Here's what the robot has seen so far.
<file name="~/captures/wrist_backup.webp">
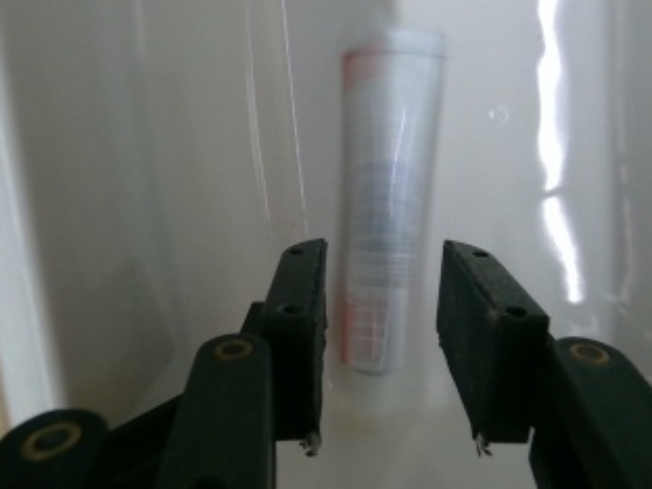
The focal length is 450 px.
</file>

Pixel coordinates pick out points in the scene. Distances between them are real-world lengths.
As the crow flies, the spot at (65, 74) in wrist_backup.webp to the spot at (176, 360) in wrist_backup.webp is 12.4 centimeters.
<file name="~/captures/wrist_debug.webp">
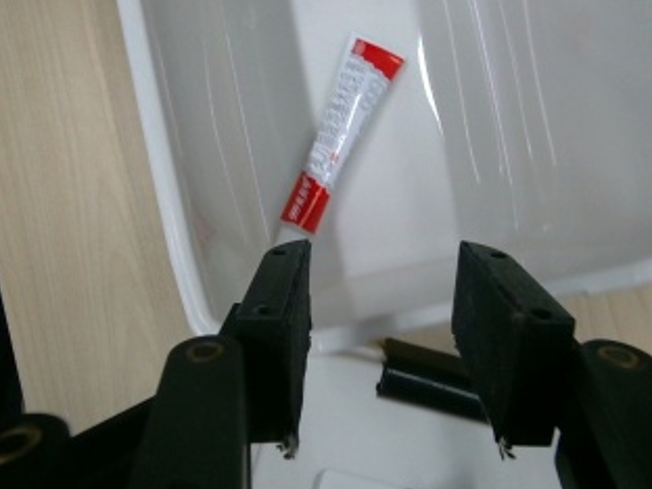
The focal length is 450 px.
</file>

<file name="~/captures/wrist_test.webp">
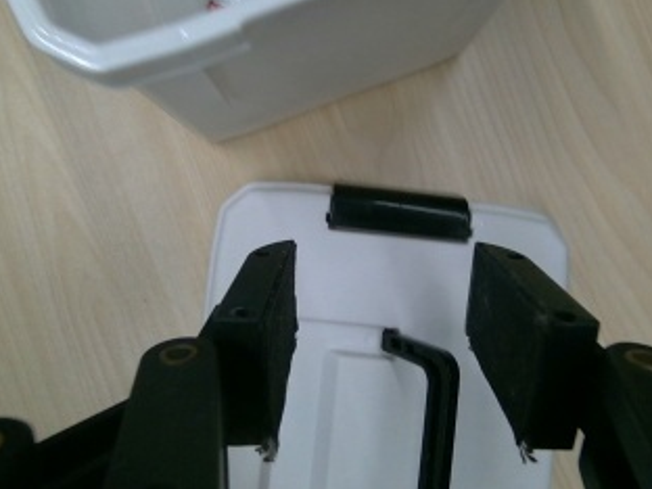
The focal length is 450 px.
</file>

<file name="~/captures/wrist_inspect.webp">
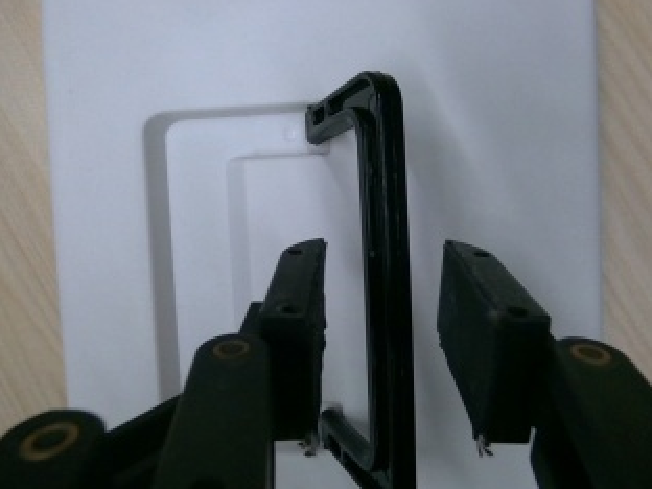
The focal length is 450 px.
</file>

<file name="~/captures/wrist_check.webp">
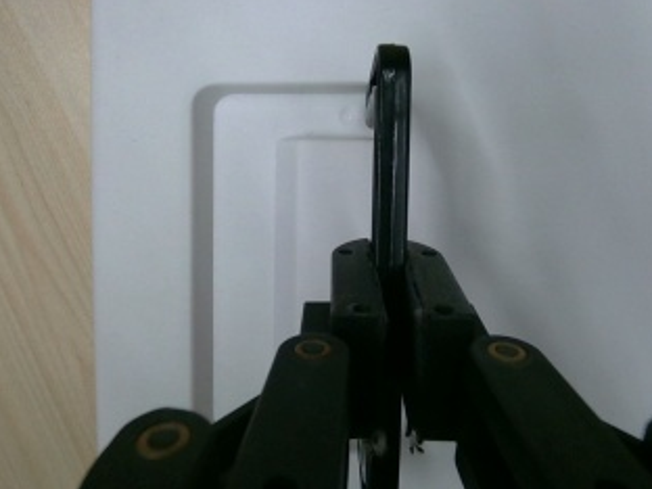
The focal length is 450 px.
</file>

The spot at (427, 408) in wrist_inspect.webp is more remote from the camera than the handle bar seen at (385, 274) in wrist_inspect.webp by 7.7 centimeters.
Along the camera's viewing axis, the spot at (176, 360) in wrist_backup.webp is 19.2 centimeters out.
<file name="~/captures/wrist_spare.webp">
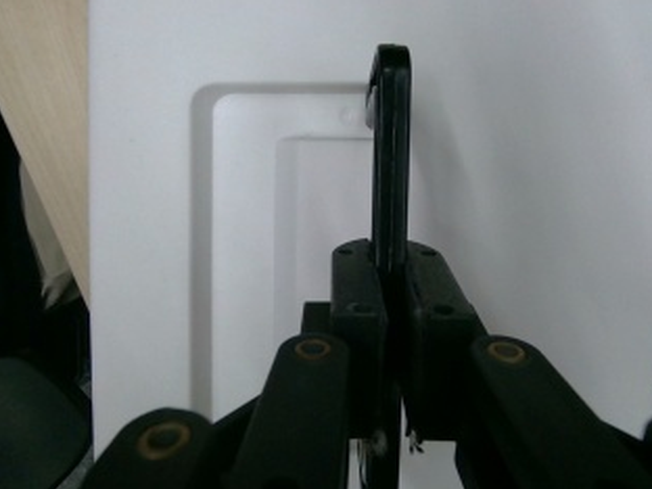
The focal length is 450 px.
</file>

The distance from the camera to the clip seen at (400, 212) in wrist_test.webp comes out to 21.6 centimeters.
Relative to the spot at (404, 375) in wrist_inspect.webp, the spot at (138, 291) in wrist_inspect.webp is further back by 8.5 centimeters.
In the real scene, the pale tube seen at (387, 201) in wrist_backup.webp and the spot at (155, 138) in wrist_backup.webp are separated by 9.5 centimeters, point to point.
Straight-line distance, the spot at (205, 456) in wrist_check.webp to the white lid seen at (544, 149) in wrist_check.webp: 14.7 centimeters.
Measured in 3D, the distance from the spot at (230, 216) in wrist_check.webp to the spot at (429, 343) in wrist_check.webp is 10.8 centimeters.
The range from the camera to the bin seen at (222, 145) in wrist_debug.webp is 26.8 centimeters.
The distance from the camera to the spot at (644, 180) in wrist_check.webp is 15.4 centimeters.
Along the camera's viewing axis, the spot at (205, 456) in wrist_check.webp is 5.4 centimeters out.
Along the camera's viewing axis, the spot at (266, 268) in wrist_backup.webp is 18.3 centimeters out.
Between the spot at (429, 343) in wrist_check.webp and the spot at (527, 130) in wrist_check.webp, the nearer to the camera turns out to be the spot at (429, 343) in wrist_check.webp.
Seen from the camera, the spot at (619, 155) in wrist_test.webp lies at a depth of 24.8 centimeters.
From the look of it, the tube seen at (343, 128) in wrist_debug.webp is 26.5 centimeters from the camera.
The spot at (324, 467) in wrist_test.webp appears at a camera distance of 24.3 centimeters.
